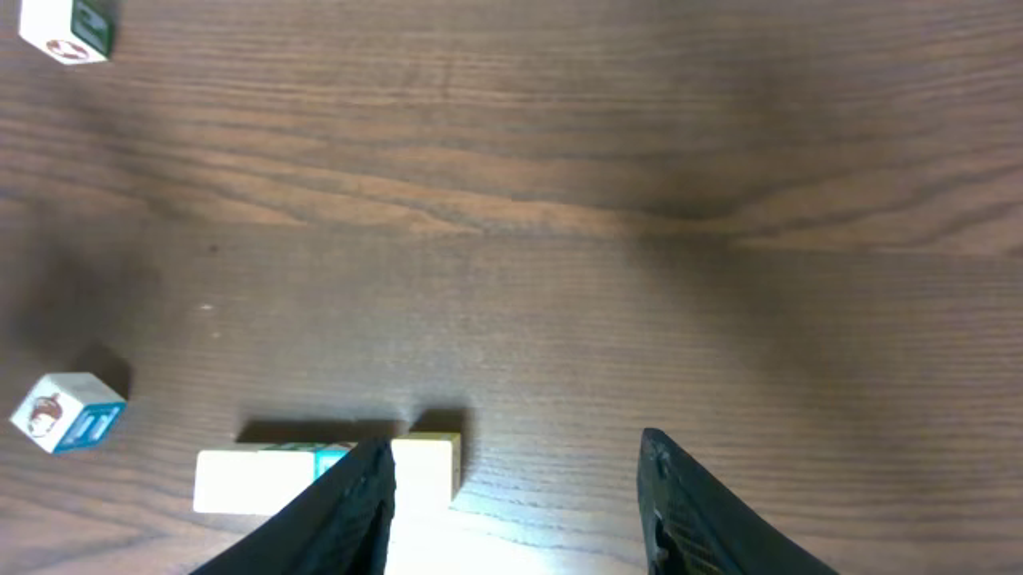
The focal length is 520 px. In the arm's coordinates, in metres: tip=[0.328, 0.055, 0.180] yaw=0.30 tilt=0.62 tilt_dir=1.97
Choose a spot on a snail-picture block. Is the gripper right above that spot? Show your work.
Snail-picture block: at (66, 416)
Where the gripper would land: (533, 416)
Error right in the picture ≈ -0.243 m
Error up in the picture ≈ -0.001 m
Picture right, in the arm's axes = (cos(yaw), sin(yaw)) = (cos(0.30), sin(0.30)) = (0.955, 0.296)
Picture up, in the arm's axes = (-sin(yaw), cos(yaw)) = (-0.296, 0.955)
Move = error right × picture right + error up × picture up = -0.243 × (0.955, 0.296) + (-0.001) × (-0.296, 0.955) = (-0.232, -0.073) m
Goal = tip + move = (0.328, 0.055) + (-0.232, -0.073) = (0.096, -0.018) m
Length of the move = √((-0.232)² + (-0.073)²) = 0.243 m
Lined up (within 0.02 m)? 0.243 ≥ 0.02, so no
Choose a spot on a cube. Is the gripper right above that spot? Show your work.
Cube: at (66, 26)
Where the gripper would land: (533, 416)
Error right in the picture ≈ -0.276 m
Error up in the picture ≈ 0.225 m
Picture right, in the arm's axes = (cos(yaw), sin(yaw)) = (cos(0.30), sin(0.30)) = (0.955, 0.296)
Picture up, in the arm's axes = (-sin(yaw), cos(yaw)) = (-0.296, 0.955)
Move = error right × picture right + error up × picture up = -0.276 × (0.955, 0.296) + 0.225 × (-0.296, 0.955) = (-0.330, 0.133) m
Goal = tip + move = (0.328, 0.055) + (-0.330, 0.133) = (-0.002, 0.188) m
Length of the move = √((-0.330)² + 0.133²) = 0.356 m
Lined up (within 0.02 m)? 0.356 ≥ 0.02, so no
